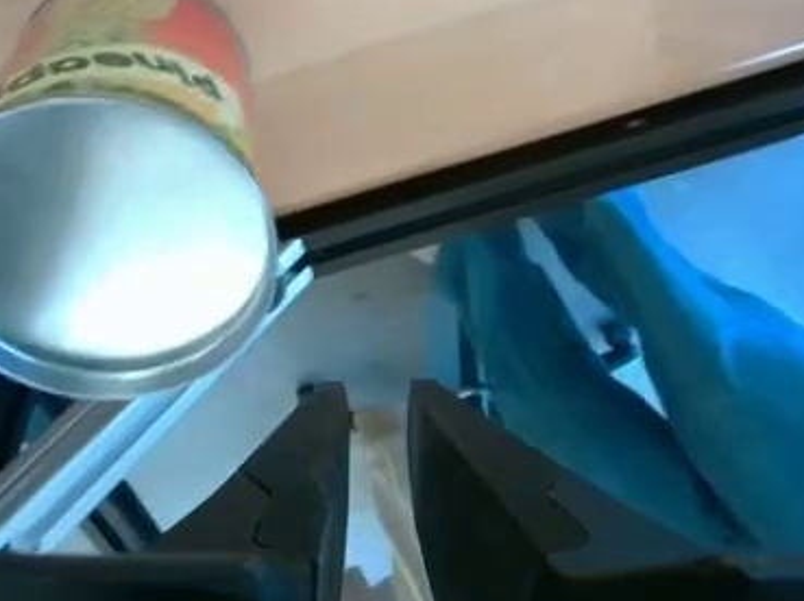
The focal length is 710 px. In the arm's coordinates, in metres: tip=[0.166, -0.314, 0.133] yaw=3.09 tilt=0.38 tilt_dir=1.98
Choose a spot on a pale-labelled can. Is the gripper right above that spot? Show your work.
Pale-labelled can: at (94, 236)
Where the gripper would land: (254, 61)
Error right in the picture ≈ -0.042 m
Error up in the picture ≈ 0.008 m, after correcting for the viewing angle (in raw pixels, the point is below the landing spot)
Picture right, in the arm's axes = (cos(yaw), sin(yaw)) = (cos(3.09), sin(3.09)) = (-0.999, 0.052)
Picture up, in the arm's axes = (-sin(yaw), cos(yaw)) = (-0.052, -0.999)
Move = error right × picture right + error up × picture up = -0.042 × (-0.999, 0.052) + 0.008 × (-0.052, -0.999) = (0.042, -0.010) m
Target = tip + move = (0.166, -0.314) + (0.042, -0.010) = (0.208, -0.324) m
Distance to move = √(0.042² + (-0.010)²) = 0.043 m
Lined up (within 0.02 m)? 0.043 ≥ 0.02, so no
